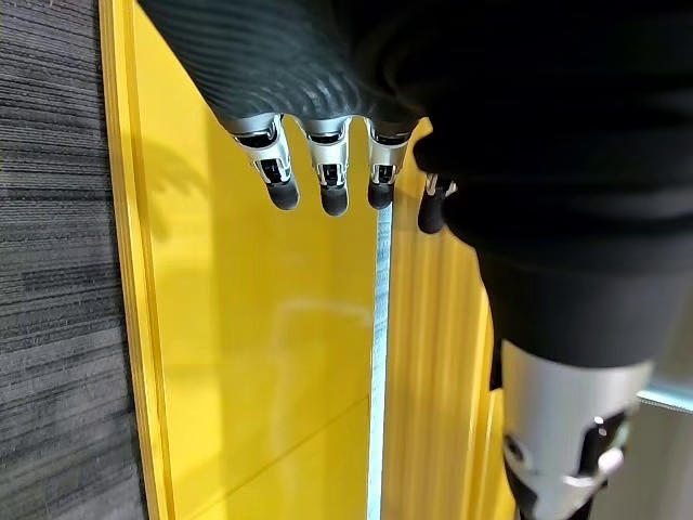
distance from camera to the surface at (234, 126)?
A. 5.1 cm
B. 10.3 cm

B.

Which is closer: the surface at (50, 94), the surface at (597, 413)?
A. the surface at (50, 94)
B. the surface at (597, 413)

B.

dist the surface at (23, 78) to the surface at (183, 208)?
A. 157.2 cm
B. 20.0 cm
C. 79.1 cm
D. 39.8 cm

B.

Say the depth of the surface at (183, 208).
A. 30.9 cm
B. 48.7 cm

A.

